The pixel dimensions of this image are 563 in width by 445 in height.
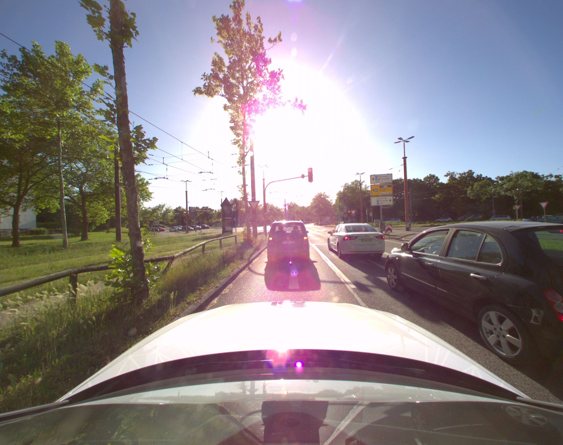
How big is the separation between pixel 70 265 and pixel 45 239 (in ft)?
110

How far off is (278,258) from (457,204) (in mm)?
68942

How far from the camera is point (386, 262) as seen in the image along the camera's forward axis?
16.7 feet

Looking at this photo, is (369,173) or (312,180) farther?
(369,173)

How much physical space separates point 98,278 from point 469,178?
82879 mm

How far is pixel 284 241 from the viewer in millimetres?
8130

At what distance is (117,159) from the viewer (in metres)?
3.75

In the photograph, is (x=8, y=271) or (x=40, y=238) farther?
(x=40, y=238)

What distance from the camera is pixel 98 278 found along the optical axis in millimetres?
5841

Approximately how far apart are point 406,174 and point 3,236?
55.2 meters

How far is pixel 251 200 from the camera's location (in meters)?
14.8

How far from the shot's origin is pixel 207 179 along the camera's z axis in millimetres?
22467

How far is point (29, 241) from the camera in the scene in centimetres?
2707

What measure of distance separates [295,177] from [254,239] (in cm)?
698

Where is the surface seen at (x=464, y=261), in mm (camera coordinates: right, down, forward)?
(2462, 546, 2902)

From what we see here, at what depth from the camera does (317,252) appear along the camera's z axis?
10.5 metres

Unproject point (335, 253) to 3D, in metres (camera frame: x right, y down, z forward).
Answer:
(2.42, 1.55, 10.18)

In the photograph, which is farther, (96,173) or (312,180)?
(96,173)

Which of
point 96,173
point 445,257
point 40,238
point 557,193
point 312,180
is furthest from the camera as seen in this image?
point 557,193

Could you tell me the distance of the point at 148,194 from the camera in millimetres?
30219

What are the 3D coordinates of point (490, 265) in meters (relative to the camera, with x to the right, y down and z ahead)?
(2.46, 0.52, 2.53)

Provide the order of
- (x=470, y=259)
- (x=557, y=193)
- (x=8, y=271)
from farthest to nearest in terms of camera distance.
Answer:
(x=557, y=193) > (x=8, y=271) > (x=470, y=259)

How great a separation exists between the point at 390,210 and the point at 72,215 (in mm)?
74971
